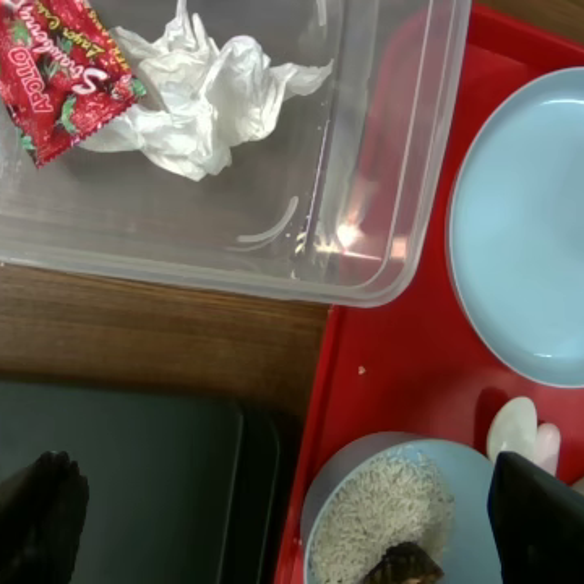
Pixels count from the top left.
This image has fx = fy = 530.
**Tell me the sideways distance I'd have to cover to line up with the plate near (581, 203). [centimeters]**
right: 18.1 cm

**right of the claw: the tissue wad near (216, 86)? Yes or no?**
no

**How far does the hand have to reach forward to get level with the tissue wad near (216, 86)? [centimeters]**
about 15.6 cm

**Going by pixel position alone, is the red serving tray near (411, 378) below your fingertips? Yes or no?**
no

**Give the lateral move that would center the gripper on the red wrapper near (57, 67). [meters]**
left: 0.095 m

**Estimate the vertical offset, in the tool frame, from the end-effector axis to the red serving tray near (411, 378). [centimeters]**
down: 10.6 cm

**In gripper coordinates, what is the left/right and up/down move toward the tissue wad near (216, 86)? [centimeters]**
left: 2.8 cm / up: 5.4 cm

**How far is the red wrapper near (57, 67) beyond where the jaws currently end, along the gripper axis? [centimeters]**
about 16.3 cm

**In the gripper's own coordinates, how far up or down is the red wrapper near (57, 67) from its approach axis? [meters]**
up: 0.061 m

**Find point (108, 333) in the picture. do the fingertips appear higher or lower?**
lower

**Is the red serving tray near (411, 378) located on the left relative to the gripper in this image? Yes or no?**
no

